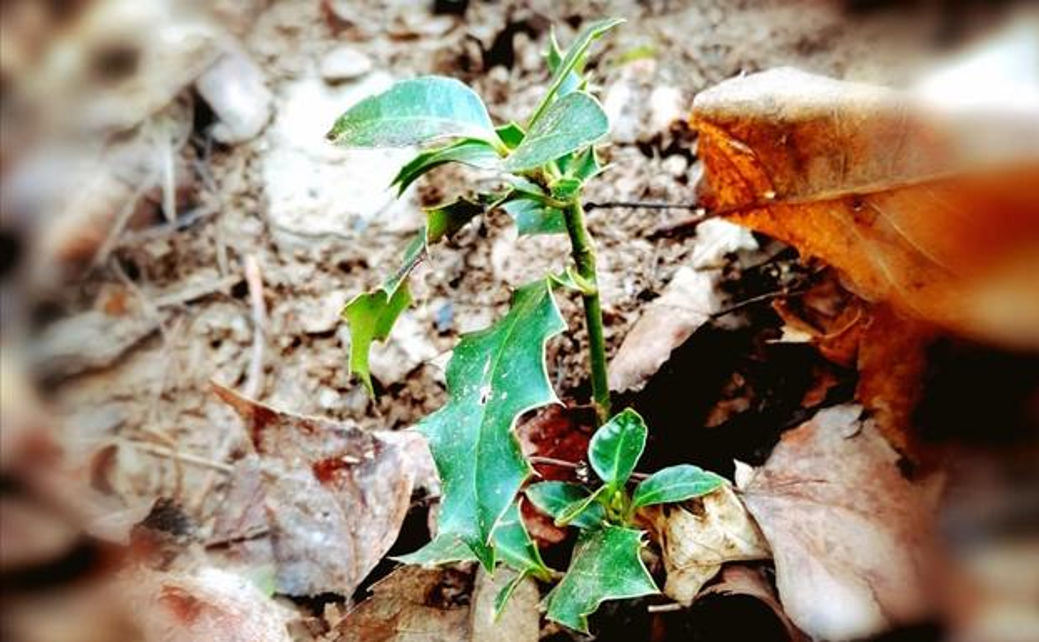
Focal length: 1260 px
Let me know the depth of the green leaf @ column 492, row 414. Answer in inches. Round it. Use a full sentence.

Along the camera's viewing axis, the green leaf @ column 492, row 414 is 9 inches out.

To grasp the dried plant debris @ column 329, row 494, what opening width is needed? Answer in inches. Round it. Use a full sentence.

The width of the dried plant debris @ column 329, row 494 is 2 inches.

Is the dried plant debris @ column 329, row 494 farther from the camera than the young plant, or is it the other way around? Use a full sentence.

Of the two, the dried plant debris @ column 329, row 494 and the young plant, the farther is the dried plant debris.

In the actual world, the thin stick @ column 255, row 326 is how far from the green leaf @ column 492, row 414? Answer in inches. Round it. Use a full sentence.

The distance of the thin stick @ column 255, row 326 from the green leaf @ column 492, row 414 is about 5 inches.

